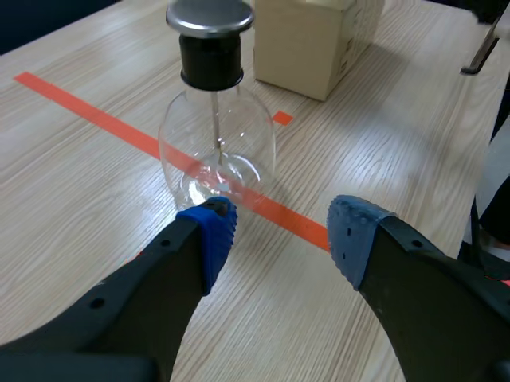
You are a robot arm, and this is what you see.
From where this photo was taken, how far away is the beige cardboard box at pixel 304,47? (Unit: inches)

Approx. 13.2in

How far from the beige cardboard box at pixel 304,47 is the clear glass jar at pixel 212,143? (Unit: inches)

Approx. 7.5in

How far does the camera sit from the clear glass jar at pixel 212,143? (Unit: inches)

Approx. 8.6in

